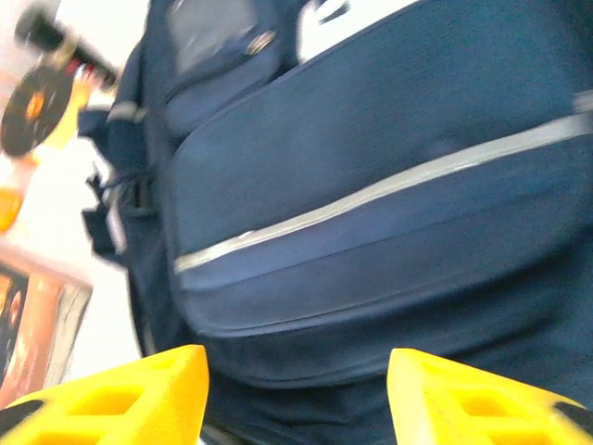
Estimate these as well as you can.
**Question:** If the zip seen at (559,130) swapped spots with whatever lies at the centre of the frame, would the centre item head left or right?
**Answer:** right

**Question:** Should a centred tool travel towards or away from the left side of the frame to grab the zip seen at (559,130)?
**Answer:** away from

